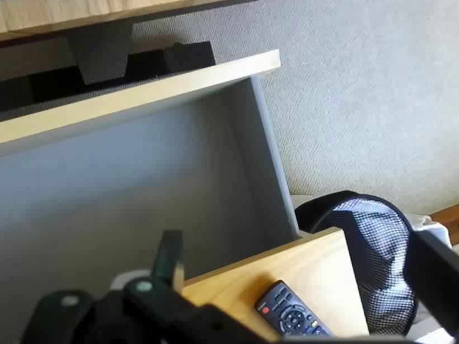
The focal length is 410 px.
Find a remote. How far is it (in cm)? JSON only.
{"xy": [281, 307], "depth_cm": 50.8}
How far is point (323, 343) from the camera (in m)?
0.094
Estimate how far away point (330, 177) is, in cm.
132.0
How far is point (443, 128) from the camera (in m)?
1.399
